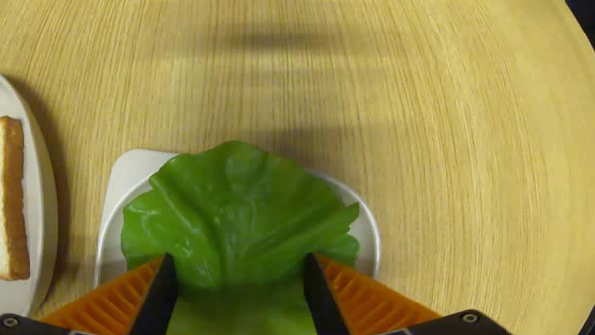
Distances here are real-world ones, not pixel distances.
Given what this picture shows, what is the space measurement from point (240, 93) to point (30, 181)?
14.3 centimetres

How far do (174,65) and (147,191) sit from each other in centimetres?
9.4

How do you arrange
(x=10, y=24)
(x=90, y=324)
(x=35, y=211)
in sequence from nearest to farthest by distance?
(x=90, y=324)
(x=35, y=211)
(x=10, y=24)

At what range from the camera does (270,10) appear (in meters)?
0.200

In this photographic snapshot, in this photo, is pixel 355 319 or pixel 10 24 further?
pixel 10 24

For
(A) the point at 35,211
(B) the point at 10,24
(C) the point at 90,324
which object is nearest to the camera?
(C) the point at 90,324

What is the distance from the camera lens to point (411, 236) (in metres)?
0.182

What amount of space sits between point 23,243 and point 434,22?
34.2cm

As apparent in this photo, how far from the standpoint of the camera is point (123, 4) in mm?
184

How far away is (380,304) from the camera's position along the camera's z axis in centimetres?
10.8

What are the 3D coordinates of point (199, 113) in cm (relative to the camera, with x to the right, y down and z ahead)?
(-5.7, -3.5, 17.8)

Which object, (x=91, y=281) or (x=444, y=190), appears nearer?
(x=91, y=281)

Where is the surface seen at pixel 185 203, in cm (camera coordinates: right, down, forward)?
(-5.2, 2.0, 14.4)

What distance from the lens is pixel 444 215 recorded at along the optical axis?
0.188 metres

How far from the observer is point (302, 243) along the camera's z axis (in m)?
0.150

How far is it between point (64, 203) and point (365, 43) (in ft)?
0.748

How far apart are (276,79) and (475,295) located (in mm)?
214

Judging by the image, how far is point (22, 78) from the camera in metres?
0.159

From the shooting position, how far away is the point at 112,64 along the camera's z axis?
174 mm

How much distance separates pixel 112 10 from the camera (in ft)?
0.597

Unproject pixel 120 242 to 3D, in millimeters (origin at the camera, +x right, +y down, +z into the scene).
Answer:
(-89, 48, 146)

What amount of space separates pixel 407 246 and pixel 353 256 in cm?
4.2

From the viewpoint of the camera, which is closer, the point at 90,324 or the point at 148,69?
the point at 90,324
